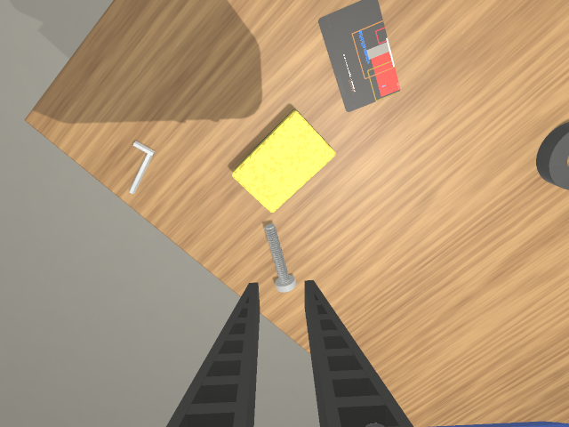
[INFO] the bolt seen at (277, 256) distance from viewpoint (centimetres): 38.3
[INFO] farther from lens, pixel (143, 319) or the sponge seen at (284, 161): pixel (143, 319)
[INFO] the bolt seen at (277, 256)–the sponge seen at (284, 161) distance (centimetres): 10.6
[INFO] the hex key seen at (142, 166) or pixel (132, 358) in front: hex key seen at (142, 166)
[INFO] the card seen at (360, 53) camera range (centimetres): 32.6
[INFO] pixel (390, 189) depth value (centimetres): 37.4
[INFO] farther from viewpoint pixel (461, 208) vs pixel (445, 358): pixel (445, 358)
[INFO] point-to-point distance the hex key seen at (142, 166)–pixel (132, 358) (centimetres): 125.6
